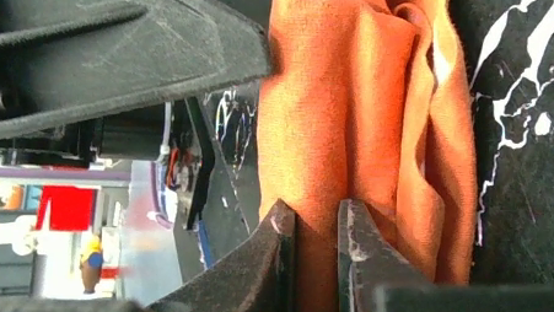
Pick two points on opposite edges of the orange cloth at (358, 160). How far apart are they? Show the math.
Physical size ≈ 5.8 cm
Opposite edges: (259, 170), (474, 150)
Size in pixels = √((474 − 259)² + (170 − 150)²) = 216 px
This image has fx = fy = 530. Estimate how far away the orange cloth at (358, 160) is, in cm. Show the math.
Distance from the camera = focal length × physical size ÷ size in pixels = 530 × 5.8 ÷ 216 = 14.2 cm
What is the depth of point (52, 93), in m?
0.144
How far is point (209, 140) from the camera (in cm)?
38.1
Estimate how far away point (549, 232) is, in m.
0.110
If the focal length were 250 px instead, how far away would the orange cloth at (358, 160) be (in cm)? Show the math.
Distance from the camera = focal length × physical size ÷ size in pixels = 250 × 5.8 ÷ 216 = 6.7 cm
